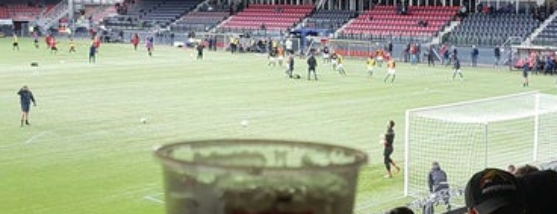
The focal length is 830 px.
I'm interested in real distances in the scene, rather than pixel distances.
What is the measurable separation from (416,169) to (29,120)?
11.6m

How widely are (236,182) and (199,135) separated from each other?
1863 cm

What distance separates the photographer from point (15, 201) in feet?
45.2

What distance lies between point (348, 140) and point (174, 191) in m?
17.7

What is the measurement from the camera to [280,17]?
58.9 meters

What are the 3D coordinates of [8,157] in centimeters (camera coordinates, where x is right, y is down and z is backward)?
(-555, 103, -1759)

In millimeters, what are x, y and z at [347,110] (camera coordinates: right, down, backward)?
(1996, 88, -23904)

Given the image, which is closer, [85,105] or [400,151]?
[400,151]

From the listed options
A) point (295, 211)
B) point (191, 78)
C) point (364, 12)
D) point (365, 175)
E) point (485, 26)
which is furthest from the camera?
point (364, 12)

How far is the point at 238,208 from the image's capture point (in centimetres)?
112

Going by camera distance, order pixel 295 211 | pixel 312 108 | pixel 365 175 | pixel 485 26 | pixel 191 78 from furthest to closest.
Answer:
pixel 485 26
pixel 191 78
pixel 312 108
pixel 365 175
pixel 295 211

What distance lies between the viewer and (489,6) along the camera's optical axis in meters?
49.0

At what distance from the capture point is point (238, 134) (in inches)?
770

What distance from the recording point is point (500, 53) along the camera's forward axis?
4009 cm

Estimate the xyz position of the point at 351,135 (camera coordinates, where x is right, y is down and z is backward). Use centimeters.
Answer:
(174, 68, -1953)

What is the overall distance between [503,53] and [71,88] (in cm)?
2119

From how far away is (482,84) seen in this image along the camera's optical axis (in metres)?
31.4

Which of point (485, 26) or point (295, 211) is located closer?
point (295, 211)

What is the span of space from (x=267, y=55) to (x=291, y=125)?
26.4 metres

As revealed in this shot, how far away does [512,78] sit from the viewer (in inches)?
1343

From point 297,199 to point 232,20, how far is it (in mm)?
60022

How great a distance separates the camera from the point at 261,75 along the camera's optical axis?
3487 cm

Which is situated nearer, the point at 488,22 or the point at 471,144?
the point at 471,144
